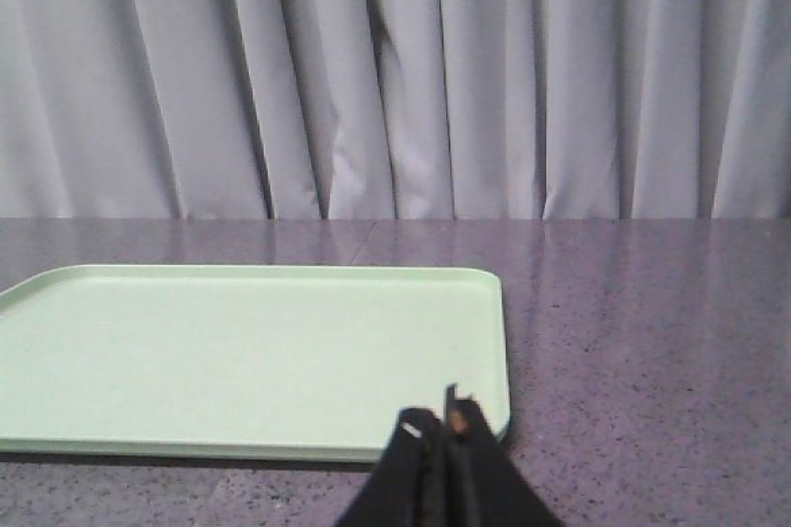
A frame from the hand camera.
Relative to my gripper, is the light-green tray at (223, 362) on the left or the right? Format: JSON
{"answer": "left"}
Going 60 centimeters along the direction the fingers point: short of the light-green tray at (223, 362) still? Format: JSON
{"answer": false}
